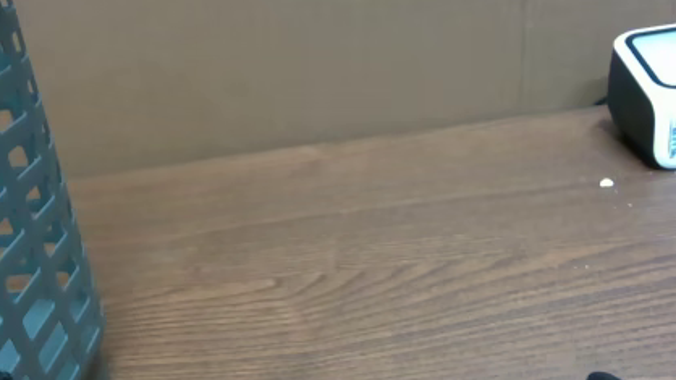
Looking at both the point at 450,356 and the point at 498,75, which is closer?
the point at 450,356

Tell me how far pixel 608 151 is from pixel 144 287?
17.24 inches

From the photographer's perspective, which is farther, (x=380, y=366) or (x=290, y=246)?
(x=290, y=246)

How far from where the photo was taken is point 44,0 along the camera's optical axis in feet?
1.871

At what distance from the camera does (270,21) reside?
22.81 inches

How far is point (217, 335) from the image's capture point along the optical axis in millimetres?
355

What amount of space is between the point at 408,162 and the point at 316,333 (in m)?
0.253

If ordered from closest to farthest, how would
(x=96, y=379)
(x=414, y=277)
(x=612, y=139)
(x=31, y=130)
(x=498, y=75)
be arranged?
(x=31, y=130), (x=96, y=379), (x=414, y=277), (x=612, y=139), (x=498, y=75)

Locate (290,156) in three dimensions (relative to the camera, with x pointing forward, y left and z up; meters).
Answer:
(0.608, 0.056, 0.039)

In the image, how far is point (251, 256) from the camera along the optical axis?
1.431ft

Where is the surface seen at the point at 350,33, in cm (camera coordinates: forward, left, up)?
(58.4, -1.2, 17.0)

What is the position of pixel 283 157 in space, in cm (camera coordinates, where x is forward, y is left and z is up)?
(60.6, 6.4, 3.7)

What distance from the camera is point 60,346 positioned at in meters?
0.262

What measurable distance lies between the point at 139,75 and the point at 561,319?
1.671ft

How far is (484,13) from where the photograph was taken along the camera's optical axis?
57.5 centimetres

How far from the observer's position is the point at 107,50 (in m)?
0.595

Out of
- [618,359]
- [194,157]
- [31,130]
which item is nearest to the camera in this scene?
[31,130]

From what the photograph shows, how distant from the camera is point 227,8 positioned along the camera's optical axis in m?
0.574

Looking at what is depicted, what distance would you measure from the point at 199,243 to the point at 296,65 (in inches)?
9.63

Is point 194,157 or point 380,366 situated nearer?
point 380,366

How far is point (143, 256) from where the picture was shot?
1.505 ft

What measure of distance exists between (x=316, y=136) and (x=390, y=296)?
1.007 ft

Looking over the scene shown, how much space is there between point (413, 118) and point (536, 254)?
0.273 meters
